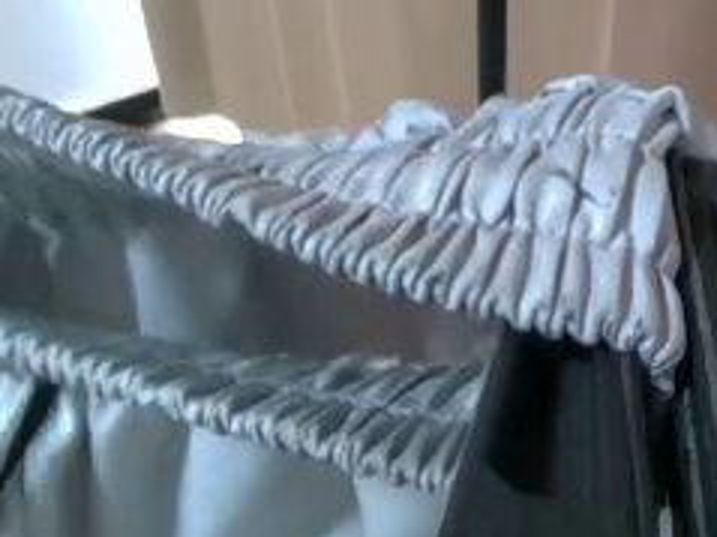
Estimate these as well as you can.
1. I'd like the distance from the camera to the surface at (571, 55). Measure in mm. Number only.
953
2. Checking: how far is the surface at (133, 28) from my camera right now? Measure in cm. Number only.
181.9
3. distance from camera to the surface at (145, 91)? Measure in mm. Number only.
1857
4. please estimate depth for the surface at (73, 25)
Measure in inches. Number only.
69.8
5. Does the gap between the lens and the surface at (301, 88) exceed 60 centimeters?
yes
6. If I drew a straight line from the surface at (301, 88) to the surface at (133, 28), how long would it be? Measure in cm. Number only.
58.2
